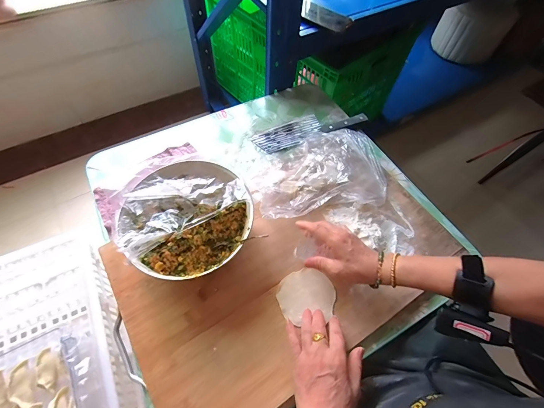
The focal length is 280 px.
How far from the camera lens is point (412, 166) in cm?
180.5

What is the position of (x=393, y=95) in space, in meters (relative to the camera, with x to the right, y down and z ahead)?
(0.671, -0.600, 1.555)

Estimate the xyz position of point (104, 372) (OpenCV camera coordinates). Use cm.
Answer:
(-29.8, 30.0, 50.0)

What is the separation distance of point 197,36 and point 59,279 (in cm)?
91.5

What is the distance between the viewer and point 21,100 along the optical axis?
1095mm

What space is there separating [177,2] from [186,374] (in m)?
1.172

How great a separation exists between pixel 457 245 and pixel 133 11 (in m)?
1.239

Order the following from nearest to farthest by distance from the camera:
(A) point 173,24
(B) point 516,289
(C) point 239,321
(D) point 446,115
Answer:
(B) point 516,289
(C) point 239,321
(A) point 173,24
(D) point 446,115

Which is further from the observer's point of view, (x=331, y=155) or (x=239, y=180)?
(x=331, y=155)

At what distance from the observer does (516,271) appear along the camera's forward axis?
0.306 m

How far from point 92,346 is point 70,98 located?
108.4 cm

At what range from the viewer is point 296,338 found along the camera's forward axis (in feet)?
1.286

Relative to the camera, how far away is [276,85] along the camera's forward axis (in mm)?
705

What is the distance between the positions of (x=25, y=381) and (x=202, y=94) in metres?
1.145

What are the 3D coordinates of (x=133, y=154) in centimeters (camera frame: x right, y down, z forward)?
(-29.4, -10.4, 59.5)

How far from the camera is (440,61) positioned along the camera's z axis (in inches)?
56.09

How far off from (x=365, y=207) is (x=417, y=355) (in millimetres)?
255

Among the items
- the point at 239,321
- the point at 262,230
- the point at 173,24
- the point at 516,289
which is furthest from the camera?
the point at 173,24

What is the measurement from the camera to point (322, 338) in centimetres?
37.3

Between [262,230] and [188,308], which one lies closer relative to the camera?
[188,308]

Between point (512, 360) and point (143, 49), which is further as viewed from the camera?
point (143, 49)

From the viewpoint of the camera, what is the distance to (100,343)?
1.710 ft

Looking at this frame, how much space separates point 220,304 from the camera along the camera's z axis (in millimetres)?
449
